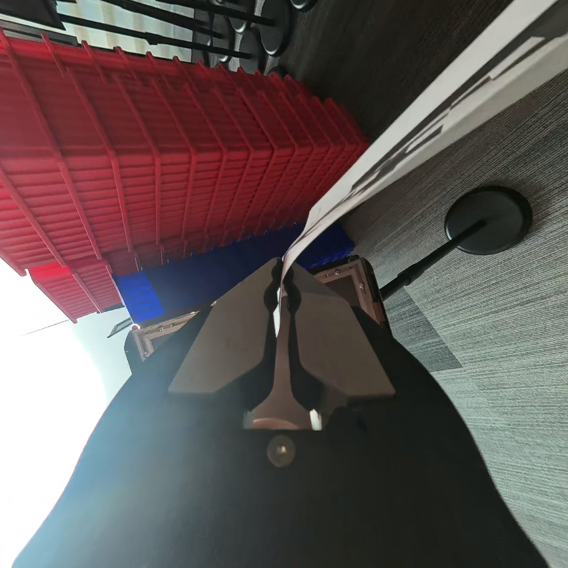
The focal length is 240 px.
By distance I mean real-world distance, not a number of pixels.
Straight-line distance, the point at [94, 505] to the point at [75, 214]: 785 mm.
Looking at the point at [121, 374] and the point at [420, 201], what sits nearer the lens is the point at [420, 201].
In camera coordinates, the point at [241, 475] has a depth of 46 mm.
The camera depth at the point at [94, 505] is 43 mm.
